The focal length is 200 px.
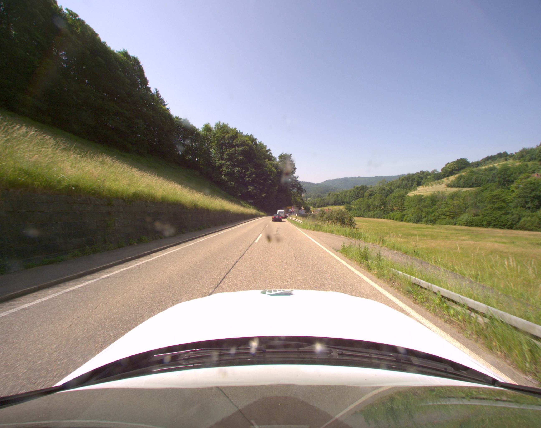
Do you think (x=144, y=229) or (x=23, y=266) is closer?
(x=23, y=266)

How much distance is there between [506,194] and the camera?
260ft

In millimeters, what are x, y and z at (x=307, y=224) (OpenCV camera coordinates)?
(3218, 1134, 19715)

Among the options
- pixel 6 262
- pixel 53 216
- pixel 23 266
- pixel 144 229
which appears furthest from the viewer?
pixel 144 229

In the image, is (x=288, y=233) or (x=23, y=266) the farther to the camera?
(x=288, y=233)

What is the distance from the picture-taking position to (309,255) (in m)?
7.32

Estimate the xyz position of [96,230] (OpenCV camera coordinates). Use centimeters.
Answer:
(-644, 64, 733)

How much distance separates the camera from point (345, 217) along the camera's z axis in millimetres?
26263

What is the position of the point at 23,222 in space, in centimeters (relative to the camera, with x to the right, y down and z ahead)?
(-658, 26, 530)

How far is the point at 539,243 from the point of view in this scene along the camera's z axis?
142 feet

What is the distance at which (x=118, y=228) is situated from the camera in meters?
8.37

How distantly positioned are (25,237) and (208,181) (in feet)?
232

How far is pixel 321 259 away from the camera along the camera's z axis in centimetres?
667

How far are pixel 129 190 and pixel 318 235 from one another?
10.8 m

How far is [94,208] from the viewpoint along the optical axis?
7415 mm

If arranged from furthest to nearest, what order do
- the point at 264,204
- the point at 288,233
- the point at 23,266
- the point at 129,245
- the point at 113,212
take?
the point at 264,204
the point at 288,233
the point at 129,245
the point at 113,212
the point at 23,266

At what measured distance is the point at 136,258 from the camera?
22.8ft

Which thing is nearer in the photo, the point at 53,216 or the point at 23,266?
the point at 23,266

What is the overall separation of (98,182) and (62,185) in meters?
1.61

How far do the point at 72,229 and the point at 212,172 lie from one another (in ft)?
249

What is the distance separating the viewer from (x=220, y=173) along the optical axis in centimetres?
7395

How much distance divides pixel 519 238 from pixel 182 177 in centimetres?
8923

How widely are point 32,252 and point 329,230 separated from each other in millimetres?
15226
